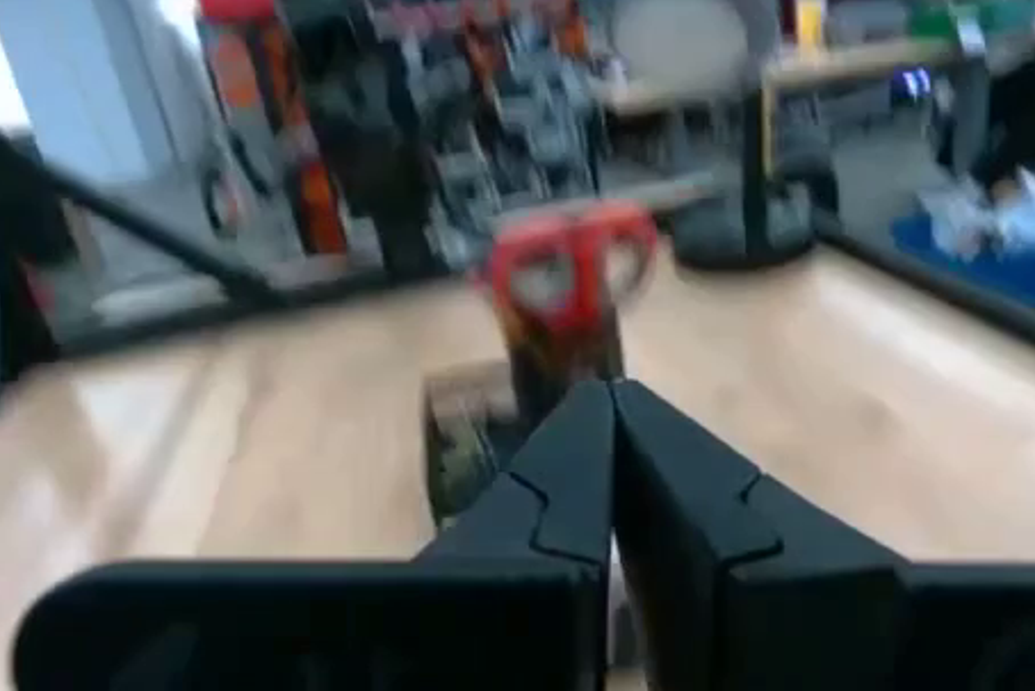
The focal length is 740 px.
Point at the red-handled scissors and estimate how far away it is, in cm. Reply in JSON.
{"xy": [566, 258], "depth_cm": 30.4}
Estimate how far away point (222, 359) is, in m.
0.62
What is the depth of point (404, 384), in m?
0.53
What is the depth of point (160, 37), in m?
4.41
